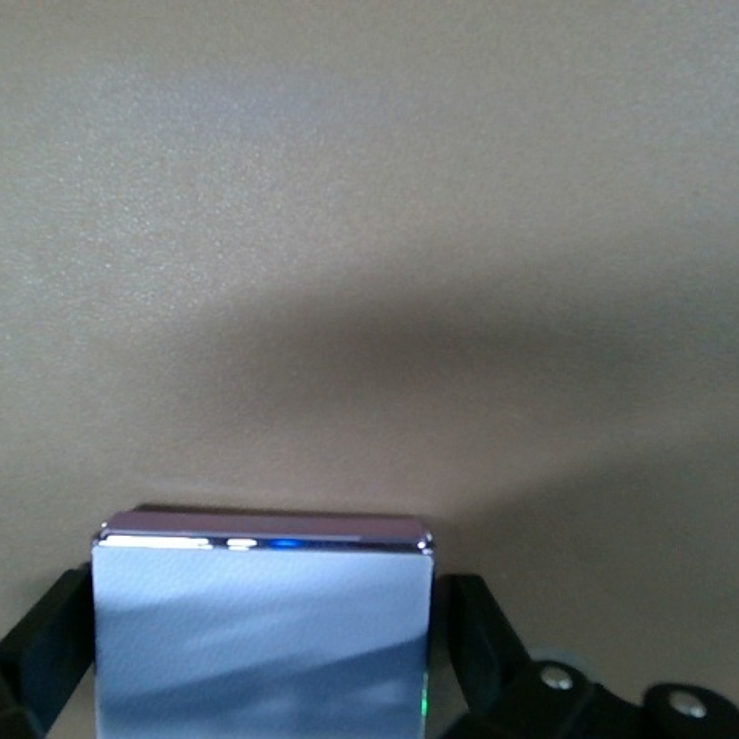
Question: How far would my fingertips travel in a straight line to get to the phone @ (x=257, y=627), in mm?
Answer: 36

